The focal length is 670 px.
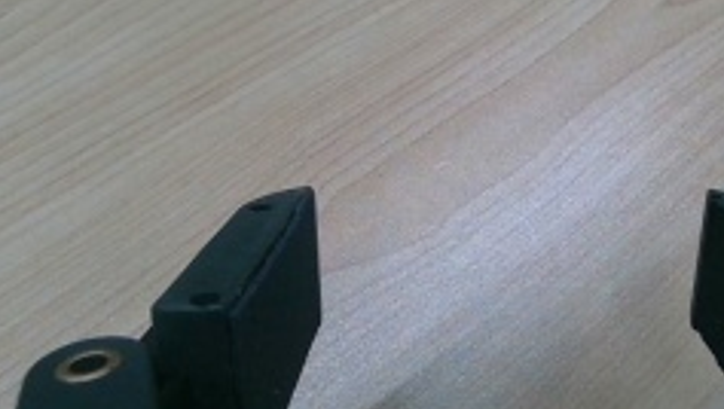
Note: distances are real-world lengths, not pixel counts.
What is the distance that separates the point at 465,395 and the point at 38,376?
0.072 m

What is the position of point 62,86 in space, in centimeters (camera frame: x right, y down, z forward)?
(-7.6, -3.0, 18.1)

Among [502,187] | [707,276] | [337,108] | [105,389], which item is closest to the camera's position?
[105,389]

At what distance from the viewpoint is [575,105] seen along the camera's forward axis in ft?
0.511

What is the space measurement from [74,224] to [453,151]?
0.278ft

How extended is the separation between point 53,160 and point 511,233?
0.108m

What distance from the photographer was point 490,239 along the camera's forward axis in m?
0.136

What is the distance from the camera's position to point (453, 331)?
0.126 m

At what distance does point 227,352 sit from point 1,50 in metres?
0.159

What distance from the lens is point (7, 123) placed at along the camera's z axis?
0.174m

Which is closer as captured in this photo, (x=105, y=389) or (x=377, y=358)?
(x=105, y=389)

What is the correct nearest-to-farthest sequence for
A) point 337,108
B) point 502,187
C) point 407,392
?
point 407,392
point 502,187
point 337,108

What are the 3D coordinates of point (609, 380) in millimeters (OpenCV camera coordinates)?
(45, 32, 115)

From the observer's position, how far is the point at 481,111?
0.158 meters

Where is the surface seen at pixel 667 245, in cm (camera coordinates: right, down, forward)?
(6.3, 0.9, 13.0)

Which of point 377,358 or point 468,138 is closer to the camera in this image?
point 377,358

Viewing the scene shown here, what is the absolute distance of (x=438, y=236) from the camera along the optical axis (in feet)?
0.454

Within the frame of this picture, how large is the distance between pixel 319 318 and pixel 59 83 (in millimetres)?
103

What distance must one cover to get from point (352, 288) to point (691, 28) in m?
0.114

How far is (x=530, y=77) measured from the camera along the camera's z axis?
163 millimetres

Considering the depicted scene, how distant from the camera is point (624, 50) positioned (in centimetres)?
16.5

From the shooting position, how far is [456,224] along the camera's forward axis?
0.140 m

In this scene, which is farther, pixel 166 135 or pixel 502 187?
pixel 166 135
